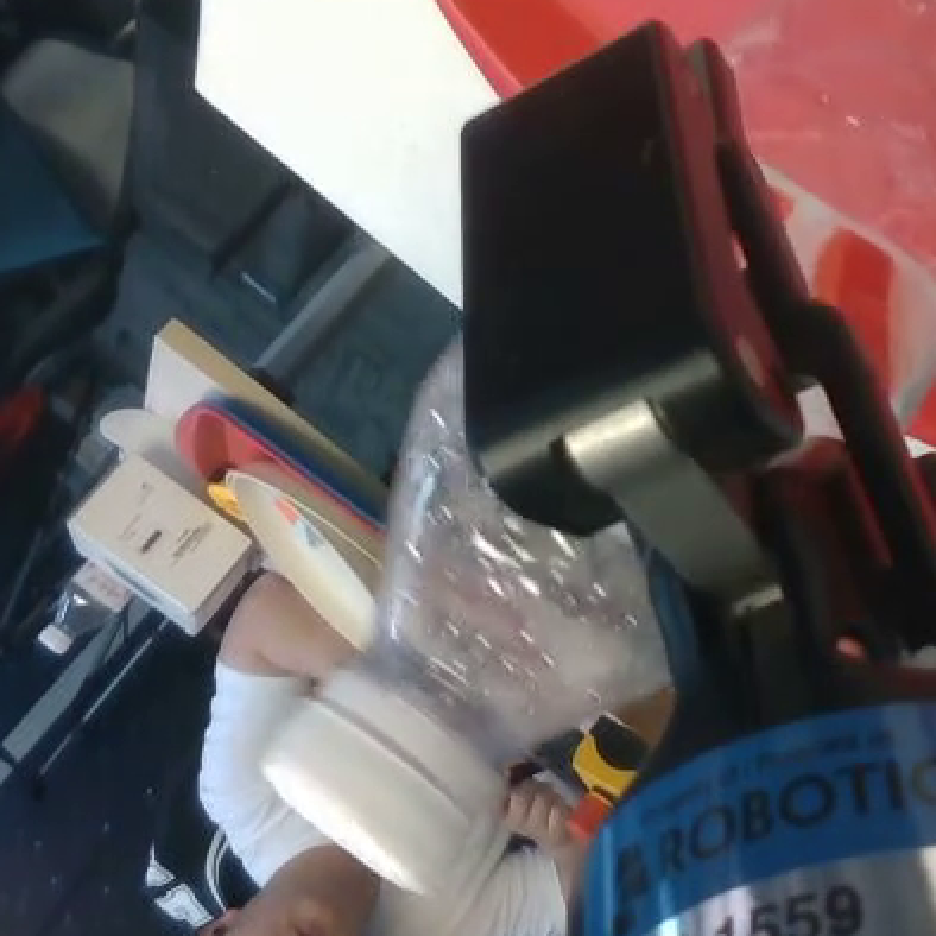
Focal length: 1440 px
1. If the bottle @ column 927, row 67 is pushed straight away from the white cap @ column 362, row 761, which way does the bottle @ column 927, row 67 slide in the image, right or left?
right
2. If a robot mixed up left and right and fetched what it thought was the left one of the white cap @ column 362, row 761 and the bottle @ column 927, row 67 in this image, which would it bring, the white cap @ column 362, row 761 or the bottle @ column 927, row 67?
the bottle
